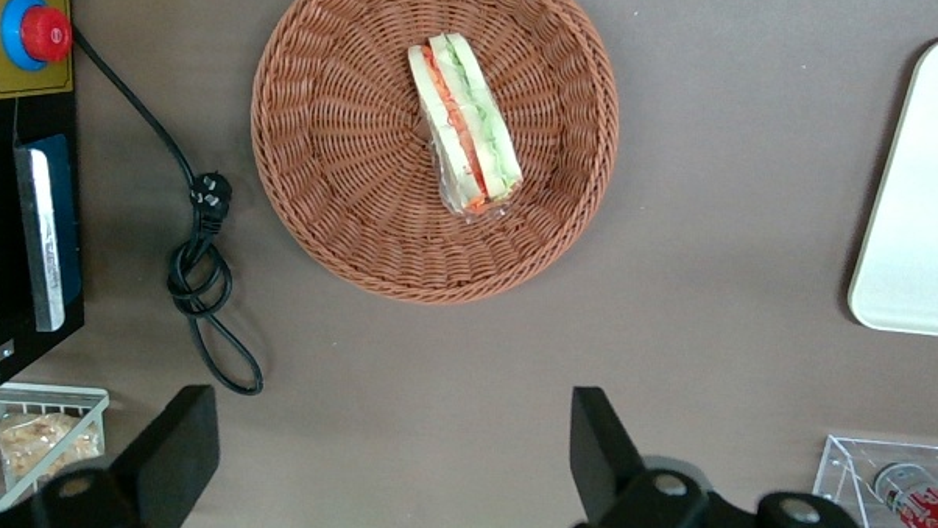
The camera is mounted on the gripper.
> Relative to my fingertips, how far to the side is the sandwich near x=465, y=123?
Maybe 30mm to the right.
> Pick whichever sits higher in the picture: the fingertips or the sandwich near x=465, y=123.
The sandwich near x=465, y=123 is higher in the picture.
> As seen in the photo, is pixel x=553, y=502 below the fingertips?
Yes.
